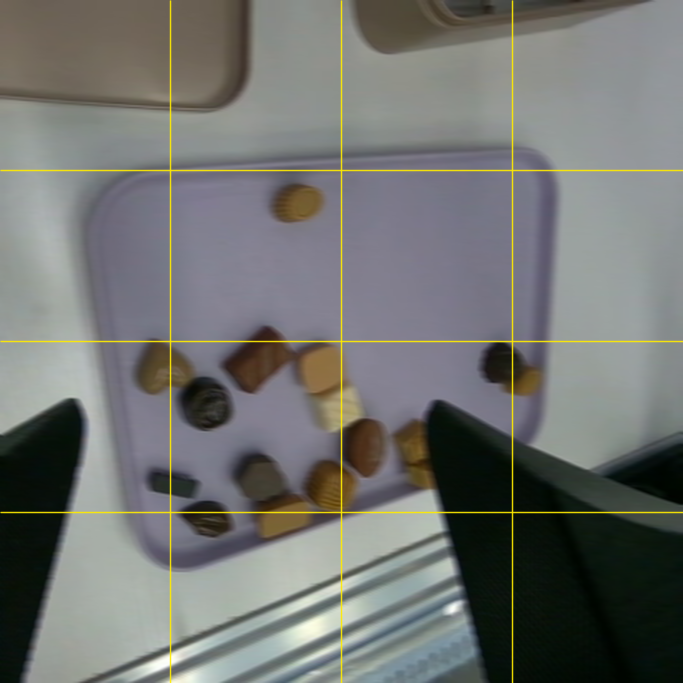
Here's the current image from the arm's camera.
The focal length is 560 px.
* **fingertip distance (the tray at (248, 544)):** 21 cm
